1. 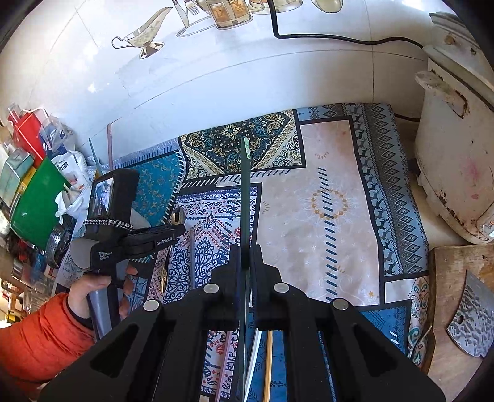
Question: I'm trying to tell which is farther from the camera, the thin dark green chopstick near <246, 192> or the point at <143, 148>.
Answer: The point at <143, 148>, I'd say.

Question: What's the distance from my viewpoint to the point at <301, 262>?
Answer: I'd estimate 0.221 meters.

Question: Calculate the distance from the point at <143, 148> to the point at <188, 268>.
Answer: approx 0.324 meters

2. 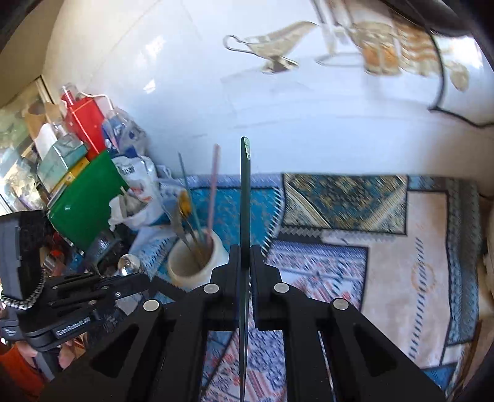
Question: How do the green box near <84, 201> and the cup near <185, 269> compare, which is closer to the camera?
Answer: The cup sits closer.

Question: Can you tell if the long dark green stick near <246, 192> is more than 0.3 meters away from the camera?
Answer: No

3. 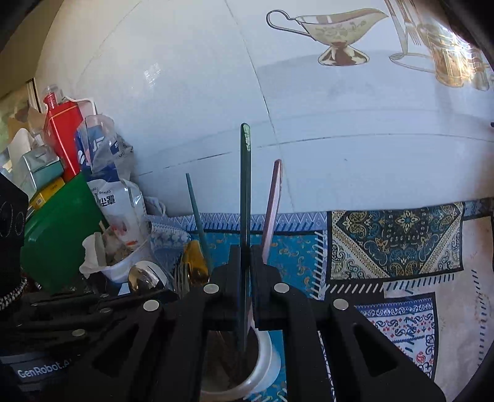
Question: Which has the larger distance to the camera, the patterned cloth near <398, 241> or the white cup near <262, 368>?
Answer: My answer is the patterned cloth.

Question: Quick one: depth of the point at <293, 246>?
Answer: Its depth is about 0.278 meters.

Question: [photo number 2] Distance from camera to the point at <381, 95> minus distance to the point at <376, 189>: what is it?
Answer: Just about -0.092 meters.

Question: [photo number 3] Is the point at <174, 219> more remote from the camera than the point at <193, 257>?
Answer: Yes

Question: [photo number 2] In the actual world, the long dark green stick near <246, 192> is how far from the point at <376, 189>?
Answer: I'd say 0.264 meters.

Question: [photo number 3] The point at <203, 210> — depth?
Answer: 0.346 meters from the camera.

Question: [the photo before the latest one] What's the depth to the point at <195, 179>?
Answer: It's about 0.476 meters away.

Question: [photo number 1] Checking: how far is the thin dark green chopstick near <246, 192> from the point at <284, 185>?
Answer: It comes to 0.182 meters.

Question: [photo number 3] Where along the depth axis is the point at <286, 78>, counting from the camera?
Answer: About 0.166 meters from the camera.

